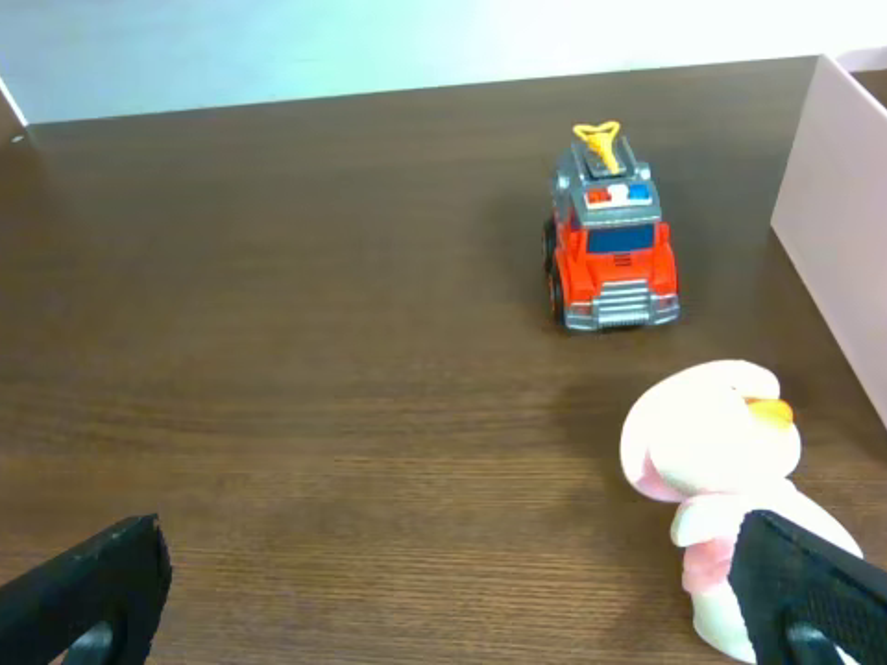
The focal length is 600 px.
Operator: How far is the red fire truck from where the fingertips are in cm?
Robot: 22.3
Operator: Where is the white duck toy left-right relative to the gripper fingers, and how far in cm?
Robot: 9.2 right
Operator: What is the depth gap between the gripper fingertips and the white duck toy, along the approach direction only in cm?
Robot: 10.3
